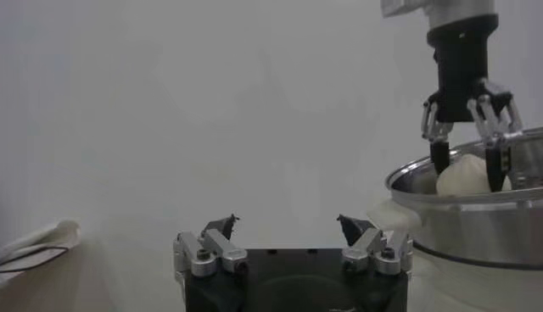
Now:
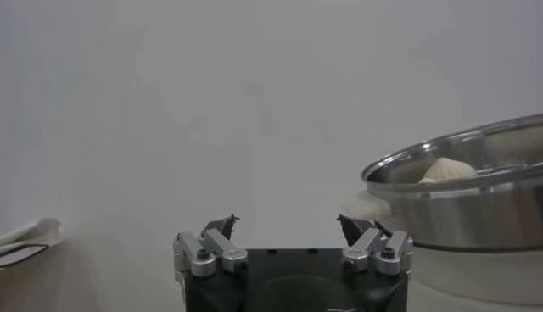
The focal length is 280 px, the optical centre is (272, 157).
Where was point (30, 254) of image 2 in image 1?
[51, 257]
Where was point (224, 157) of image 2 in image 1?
[239, 161]
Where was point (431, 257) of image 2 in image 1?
[460, 270]
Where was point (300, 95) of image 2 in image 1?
[316, 99]
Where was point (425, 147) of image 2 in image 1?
[451, 153]
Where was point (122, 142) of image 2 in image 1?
[139, 145]
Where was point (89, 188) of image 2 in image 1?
[106, 191]
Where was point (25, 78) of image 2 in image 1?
[44, 83]
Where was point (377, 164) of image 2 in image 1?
[401, 170]
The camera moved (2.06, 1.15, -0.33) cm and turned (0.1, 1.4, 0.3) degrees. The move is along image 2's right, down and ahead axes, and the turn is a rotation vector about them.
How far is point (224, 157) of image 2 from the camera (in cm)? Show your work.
Match in image 1: (239, 161)
Lens distortion: small
Without the rotation = (239, 161) rotated by (-0.1, -1.4, -0.3) degrees = (232, 162)
Parallax in x = 232 - 224 = 8 px, too small to triangulate
Estimated depth: about 65.4 cm
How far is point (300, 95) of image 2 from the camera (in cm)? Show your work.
Match in image 1: (316, 99)
Lens distortion: small
Without the rotation = (316, 99) rotated by (-0.1, -1.4, -0.3) degrees = (309, 100)
Parallax in x = 309 - 300 = 9 px, too small to triangulate
Estimated depth: about 65.4 cm
